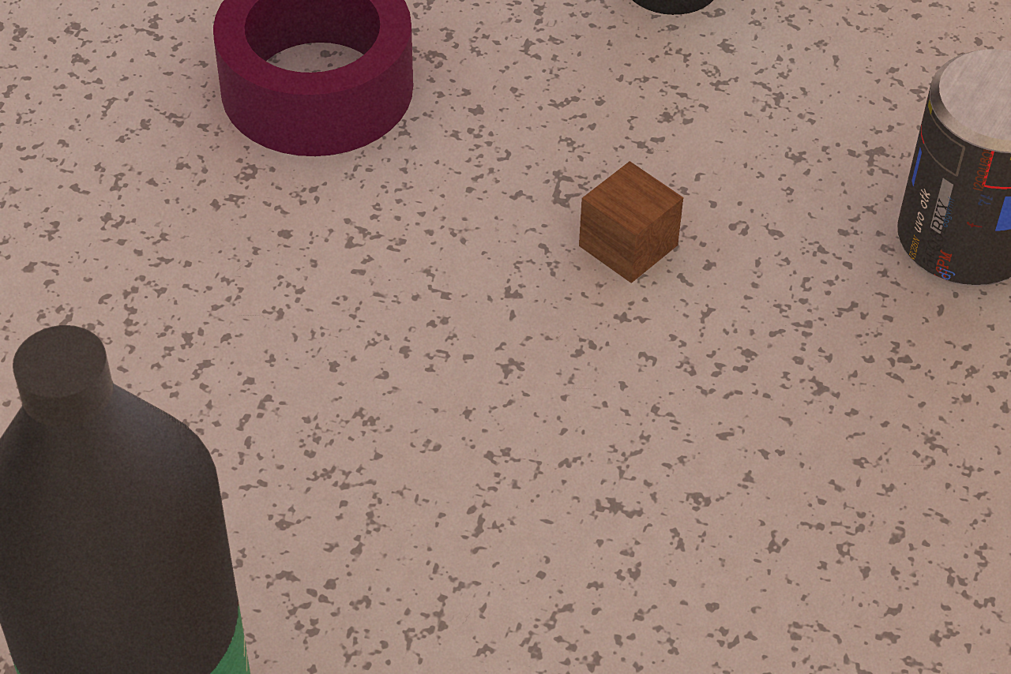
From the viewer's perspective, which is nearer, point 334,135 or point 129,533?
point 129,533

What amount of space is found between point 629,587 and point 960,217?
26.5 centimetres

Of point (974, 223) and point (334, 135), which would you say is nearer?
point (974, 223)

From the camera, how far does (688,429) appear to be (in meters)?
1.037

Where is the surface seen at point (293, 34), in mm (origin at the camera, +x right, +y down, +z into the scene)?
(-124, -178, 1203)

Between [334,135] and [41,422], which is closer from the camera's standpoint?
[41,422]

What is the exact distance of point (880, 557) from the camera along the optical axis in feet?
3.247

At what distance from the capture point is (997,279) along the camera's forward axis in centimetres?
109.3

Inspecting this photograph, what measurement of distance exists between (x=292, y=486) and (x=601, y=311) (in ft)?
0.634

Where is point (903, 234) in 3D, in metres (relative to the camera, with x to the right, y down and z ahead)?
(0.214, -0.056, 1.106)

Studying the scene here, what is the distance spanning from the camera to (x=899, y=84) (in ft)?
3.928

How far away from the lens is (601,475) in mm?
1018

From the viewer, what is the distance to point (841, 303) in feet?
3.578

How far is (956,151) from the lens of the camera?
40.53 inches

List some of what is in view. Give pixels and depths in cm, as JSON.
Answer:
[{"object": "cube", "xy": [630, 221], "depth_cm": 107.4}]

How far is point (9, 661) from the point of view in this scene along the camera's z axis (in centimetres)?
94.7

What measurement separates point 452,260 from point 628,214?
0.100m

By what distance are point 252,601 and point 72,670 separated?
0.787ft
